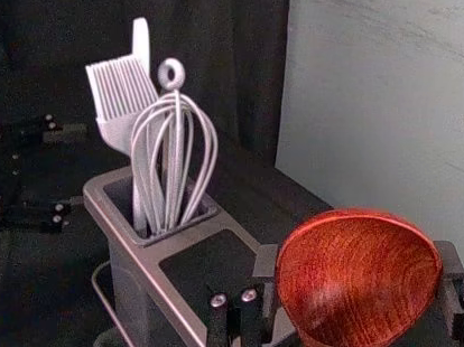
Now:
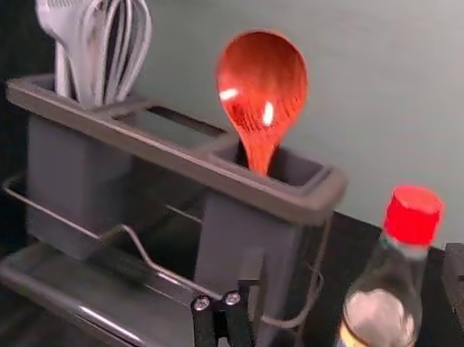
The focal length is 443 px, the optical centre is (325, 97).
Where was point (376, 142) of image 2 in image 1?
out of view
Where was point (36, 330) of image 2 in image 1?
out of view
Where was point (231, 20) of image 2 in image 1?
[386, 26]
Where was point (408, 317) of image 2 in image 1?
out of view
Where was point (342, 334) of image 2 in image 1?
out of view
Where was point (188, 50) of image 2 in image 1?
[341, 54]
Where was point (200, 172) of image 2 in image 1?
out of view
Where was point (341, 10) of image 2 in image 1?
out of view
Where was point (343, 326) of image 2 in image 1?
out of view
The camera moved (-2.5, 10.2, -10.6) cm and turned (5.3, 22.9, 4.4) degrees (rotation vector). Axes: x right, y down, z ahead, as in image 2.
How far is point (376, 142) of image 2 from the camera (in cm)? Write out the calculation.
Same point in image 1: out of view, so can't triangulate
Depth by eye ~ 82.6 cm
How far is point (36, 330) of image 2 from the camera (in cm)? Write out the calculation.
Same point in image 1: out of view, so can't triangulate
Depth by eye ~ 30.4 cm
